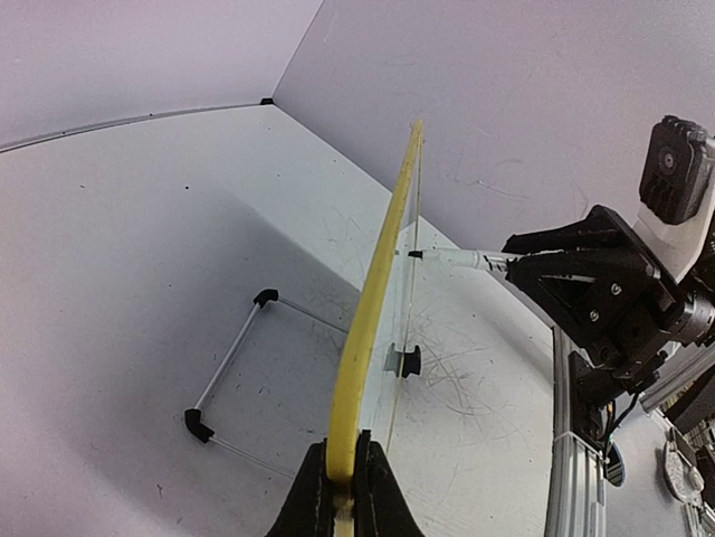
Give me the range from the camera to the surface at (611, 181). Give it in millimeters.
529 millimeters

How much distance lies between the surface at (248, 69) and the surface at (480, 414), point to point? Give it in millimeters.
672 millimeters

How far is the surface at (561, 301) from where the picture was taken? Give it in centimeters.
18.9 centimeters

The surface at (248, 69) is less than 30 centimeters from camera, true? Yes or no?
No

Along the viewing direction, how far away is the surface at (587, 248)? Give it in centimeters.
17.5 centimeters

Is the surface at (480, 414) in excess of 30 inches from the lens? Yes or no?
No

